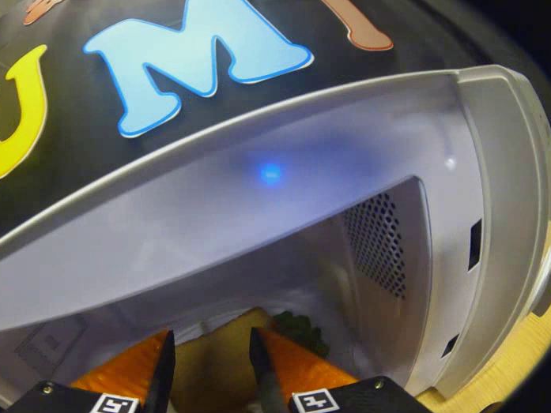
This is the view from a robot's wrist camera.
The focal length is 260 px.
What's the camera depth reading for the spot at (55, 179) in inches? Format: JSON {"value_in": 12.9}
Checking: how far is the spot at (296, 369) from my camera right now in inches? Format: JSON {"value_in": 3.6}
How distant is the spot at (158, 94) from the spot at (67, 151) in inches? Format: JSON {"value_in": 7.6}
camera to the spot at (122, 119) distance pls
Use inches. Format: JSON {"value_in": 13.4}
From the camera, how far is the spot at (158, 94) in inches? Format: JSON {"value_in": 13.5}
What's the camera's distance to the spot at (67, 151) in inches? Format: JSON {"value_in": 12.8}
